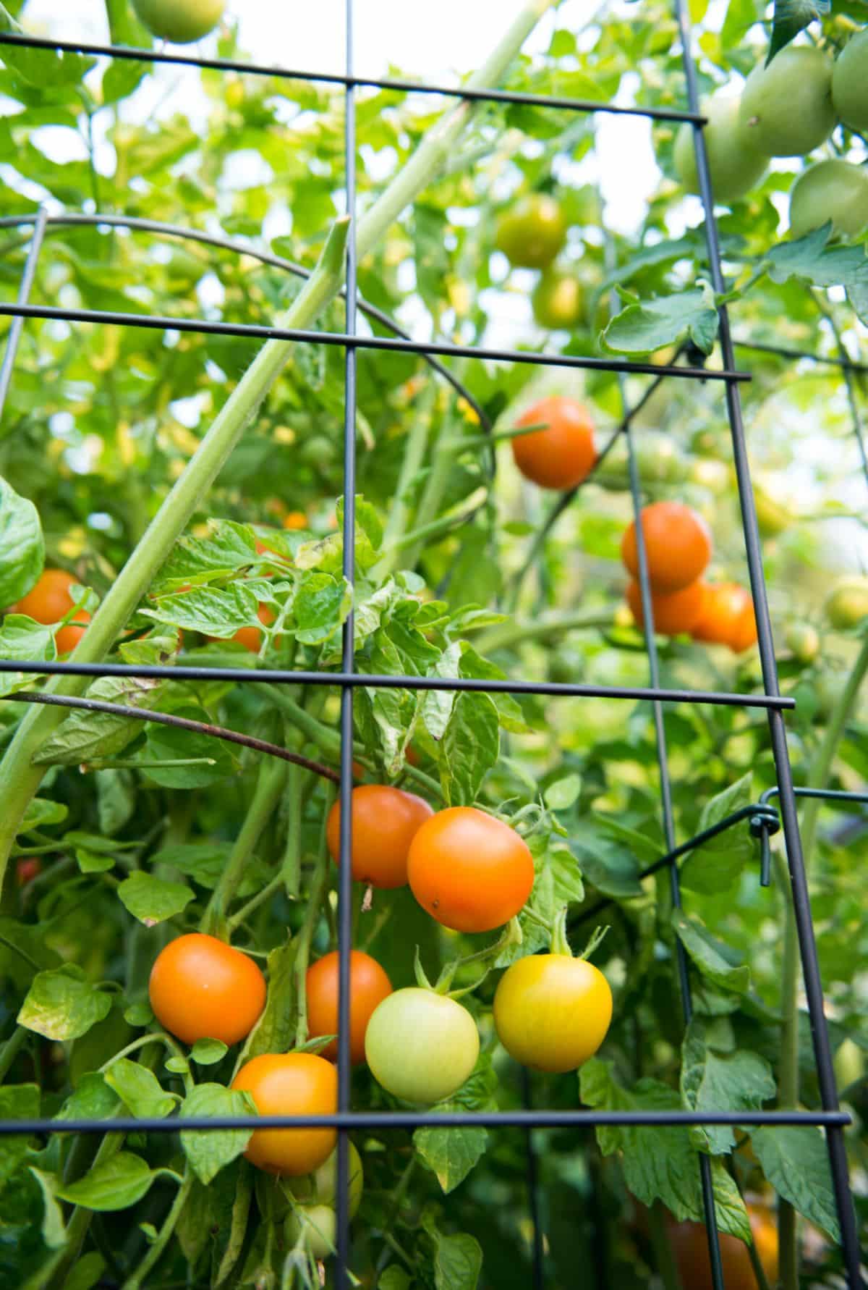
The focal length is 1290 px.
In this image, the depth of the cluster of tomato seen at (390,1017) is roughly 39 cm.
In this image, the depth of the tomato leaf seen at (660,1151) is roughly 44 cm.
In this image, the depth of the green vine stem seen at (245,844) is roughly 46 cm.
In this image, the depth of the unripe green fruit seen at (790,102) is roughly 48 cm.
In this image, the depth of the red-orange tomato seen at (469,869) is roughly 40 cm.
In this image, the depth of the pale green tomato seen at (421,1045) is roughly 39 cm.
